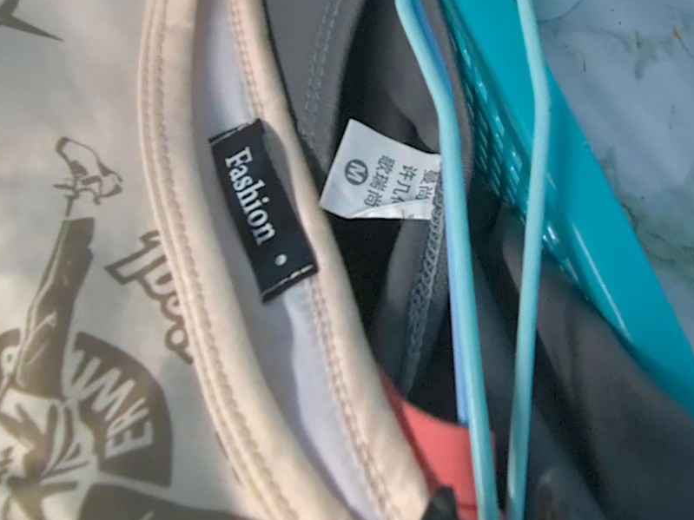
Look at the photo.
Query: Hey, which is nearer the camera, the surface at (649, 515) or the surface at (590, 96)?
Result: the surface at (649, 515)
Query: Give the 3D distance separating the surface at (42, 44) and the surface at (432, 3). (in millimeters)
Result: 107 millimeters
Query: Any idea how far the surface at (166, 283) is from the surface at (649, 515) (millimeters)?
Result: 113 millimeters
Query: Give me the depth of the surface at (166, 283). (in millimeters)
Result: 146 millimeters
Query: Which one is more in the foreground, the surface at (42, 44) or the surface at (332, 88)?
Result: the surface at (332, 88)
